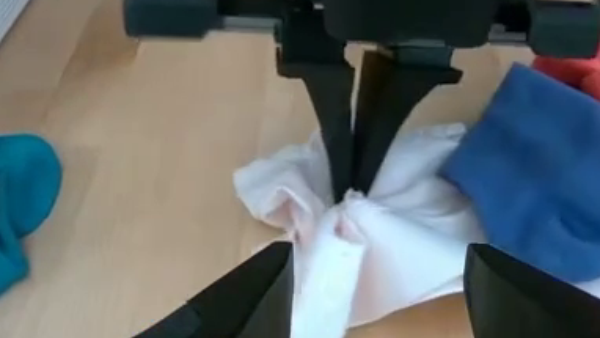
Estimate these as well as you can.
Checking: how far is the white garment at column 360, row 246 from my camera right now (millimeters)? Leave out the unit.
197
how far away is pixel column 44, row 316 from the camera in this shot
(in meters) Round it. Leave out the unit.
0.24
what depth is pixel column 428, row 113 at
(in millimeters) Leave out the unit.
286
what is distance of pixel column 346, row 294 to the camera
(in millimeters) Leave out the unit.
189
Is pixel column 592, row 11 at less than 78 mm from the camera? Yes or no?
No
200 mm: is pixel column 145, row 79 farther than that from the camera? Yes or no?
Yes
